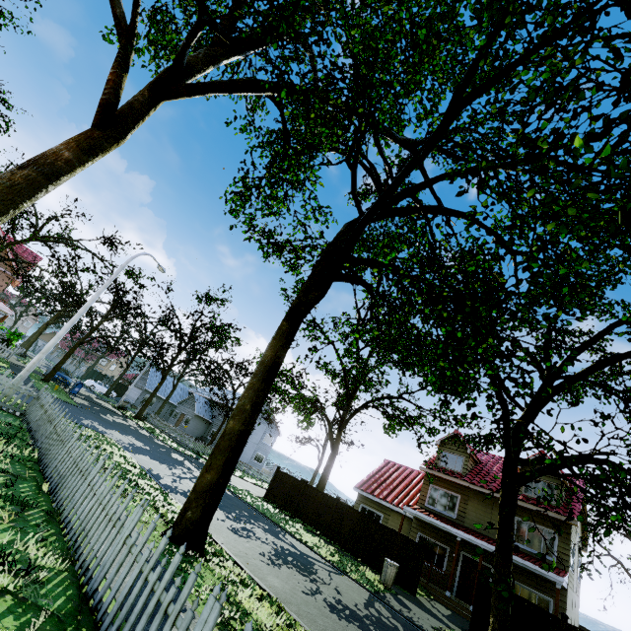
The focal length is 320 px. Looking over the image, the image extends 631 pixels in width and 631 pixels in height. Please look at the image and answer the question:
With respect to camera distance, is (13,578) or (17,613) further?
(13,578)

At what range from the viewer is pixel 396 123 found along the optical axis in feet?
62.2

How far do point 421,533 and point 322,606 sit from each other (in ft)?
50.4

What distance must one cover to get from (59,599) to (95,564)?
1.73 feet

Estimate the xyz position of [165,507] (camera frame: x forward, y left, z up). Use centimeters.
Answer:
(910, 434, -553)

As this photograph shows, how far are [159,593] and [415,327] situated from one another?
1414cm

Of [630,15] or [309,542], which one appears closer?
[630,15]

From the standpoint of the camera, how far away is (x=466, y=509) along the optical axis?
64.4ft

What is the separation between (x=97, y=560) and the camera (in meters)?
4.09

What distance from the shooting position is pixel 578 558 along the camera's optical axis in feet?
63.5

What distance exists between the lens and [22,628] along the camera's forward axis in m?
2.93

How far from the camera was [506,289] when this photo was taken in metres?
7.73

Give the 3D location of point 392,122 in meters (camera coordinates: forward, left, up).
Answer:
(19.17, -4.70, 11.71)

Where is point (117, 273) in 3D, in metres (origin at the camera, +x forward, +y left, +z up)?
(15.11, 9.47, 2.01)

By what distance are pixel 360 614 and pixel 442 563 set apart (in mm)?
13442

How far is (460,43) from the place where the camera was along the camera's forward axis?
9188 mm

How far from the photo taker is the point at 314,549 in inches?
556

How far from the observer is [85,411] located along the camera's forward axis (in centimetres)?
2052

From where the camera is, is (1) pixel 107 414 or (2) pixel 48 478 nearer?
(2) pixel 48 478

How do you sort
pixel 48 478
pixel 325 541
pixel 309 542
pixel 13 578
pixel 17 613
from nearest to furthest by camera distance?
pixel 17 613 < pixel 13 578 < pixel 48 478 < pixel 309 542 < pixel 325 541

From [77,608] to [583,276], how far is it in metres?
8.43

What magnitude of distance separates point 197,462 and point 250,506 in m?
8.91

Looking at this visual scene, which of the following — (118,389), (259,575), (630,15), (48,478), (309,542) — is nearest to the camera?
(630,15)
